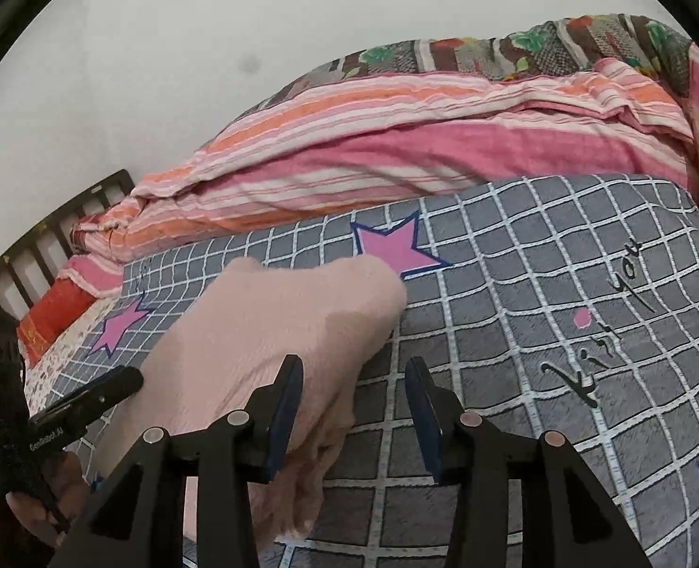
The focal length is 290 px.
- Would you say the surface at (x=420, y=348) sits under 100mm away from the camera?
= No.
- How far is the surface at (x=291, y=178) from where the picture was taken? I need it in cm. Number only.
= 38.5
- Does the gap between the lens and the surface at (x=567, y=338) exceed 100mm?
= Yes.
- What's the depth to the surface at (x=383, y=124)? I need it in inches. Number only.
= 12.4
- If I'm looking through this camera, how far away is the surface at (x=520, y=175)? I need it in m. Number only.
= 0.276
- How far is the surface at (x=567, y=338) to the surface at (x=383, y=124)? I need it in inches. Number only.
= 11.8
